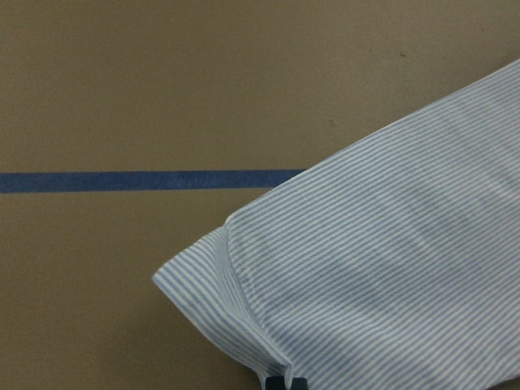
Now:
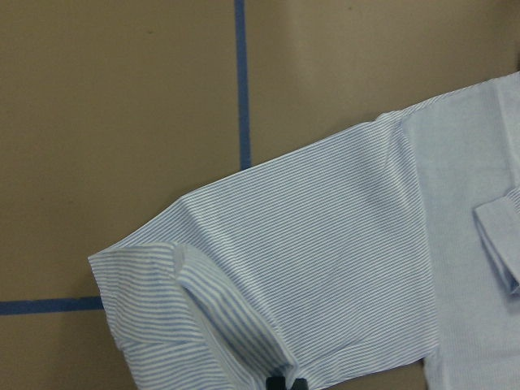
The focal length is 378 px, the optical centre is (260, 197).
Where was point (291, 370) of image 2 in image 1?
moved
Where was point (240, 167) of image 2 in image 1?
out of view
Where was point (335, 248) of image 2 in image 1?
out of view
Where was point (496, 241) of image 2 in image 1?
out of view
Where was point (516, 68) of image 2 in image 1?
out of view
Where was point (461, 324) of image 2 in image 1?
out of view
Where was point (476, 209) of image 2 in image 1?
out of view
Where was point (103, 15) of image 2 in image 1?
out of view
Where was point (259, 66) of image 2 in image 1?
out of view
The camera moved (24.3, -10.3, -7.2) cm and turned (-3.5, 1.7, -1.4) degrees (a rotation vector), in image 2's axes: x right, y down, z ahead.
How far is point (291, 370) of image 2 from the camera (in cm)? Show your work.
In image 1: it moved, so can't triangulate
Depth by eye ≈ 19.7 cm
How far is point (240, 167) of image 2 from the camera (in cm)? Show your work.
In image 1: out of view, so can't triangulate
Depth by eye ≈ 33.6 cm
